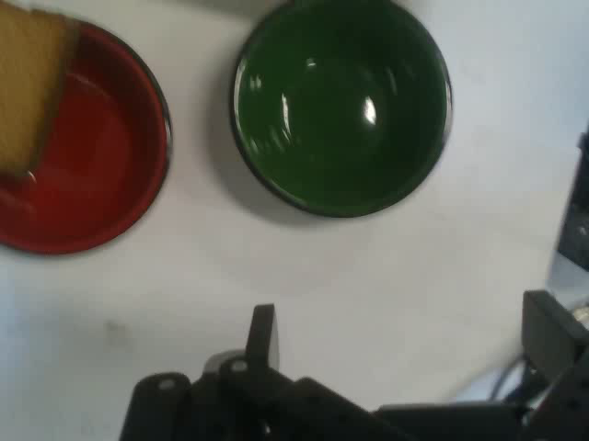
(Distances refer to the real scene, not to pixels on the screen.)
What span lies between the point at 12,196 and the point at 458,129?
0.34m

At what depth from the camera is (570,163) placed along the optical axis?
473 mm

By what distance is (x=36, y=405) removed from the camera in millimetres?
424

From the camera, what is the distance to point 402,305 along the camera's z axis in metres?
0.46

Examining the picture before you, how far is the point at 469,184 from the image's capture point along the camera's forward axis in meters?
0.46

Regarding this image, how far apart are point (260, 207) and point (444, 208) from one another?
152mm

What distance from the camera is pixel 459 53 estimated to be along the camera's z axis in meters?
0.45

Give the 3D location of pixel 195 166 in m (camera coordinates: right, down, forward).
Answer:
(-0.076, -0.041, 0.425)

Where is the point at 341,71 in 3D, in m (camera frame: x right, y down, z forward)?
(0.035, -0.113, 0.422)

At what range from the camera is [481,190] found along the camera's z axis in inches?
18.27

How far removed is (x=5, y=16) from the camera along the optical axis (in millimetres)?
319

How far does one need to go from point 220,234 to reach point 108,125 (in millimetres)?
114

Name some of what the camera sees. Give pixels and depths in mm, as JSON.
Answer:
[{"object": "toast", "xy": [28, 87], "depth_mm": 335}, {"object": "red bowl", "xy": [93, 175], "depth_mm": 405}, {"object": "empty green bowl", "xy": [340, 107], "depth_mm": 425}]

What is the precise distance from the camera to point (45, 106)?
344mm

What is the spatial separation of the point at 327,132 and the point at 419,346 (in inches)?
7.71
